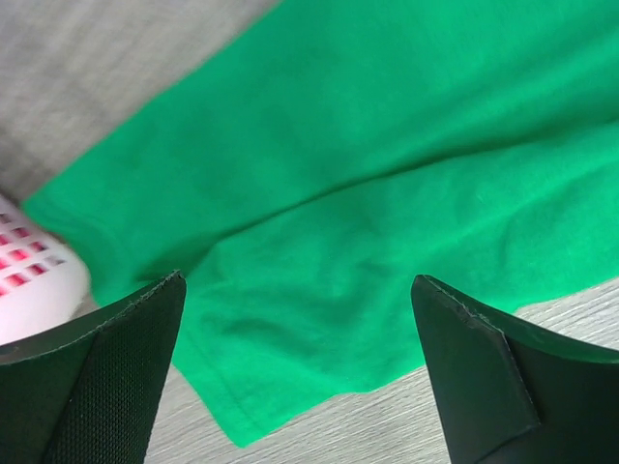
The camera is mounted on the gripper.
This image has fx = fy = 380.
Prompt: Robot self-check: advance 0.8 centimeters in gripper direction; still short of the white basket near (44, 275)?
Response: yes

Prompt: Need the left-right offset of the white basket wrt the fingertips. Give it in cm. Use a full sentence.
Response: Measured sideways from the fingers, the position of the white basket is 12.6 centimeters to the left.

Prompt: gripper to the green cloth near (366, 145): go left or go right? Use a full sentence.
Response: The lateral correction needed for the green cloth is to the right.

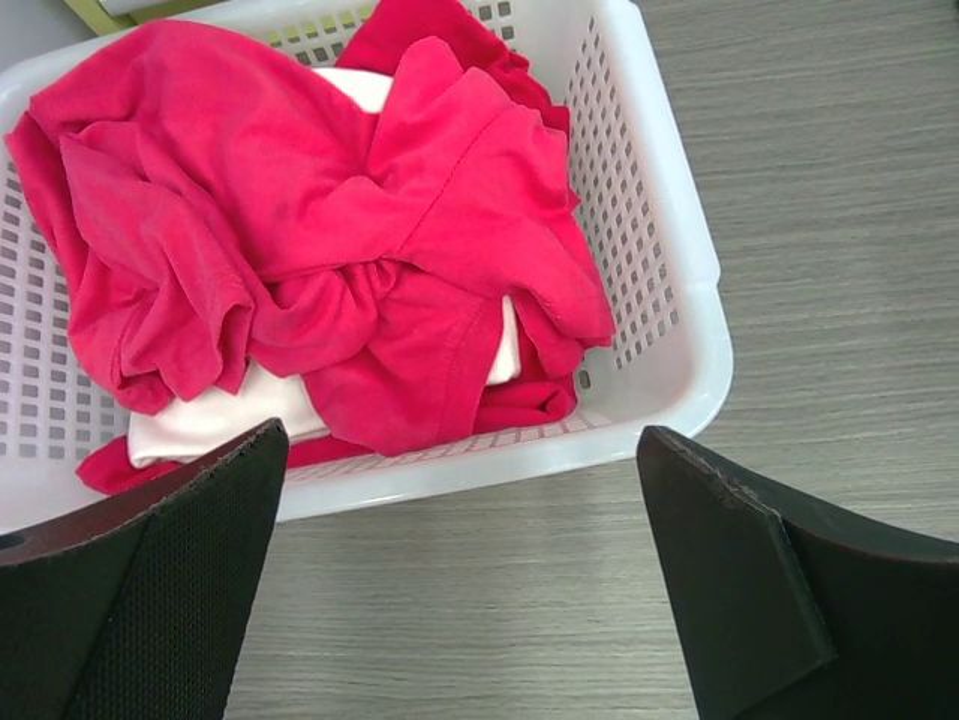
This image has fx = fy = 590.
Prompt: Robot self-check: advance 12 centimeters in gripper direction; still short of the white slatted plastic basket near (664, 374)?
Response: no

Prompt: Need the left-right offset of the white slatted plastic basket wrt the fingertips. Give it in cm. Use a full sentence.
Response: Measured sideways from the fingers, the position of the white slatted plastic basket is 8.3 centimeters to the right.

